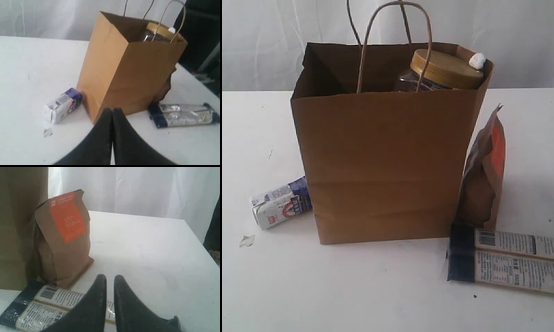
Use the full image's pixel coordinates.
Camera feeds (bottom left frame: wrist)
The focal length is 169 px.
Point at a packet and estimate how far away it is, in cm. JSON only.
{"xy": [48, 304], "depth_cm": 29.2}
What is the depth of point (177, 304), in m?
0.340
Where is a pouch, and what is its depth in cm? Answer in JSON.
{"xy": [63, 236], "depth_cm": 31.3}
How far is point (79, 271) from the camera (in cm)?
37.7
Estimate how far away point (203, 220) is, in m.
0.808
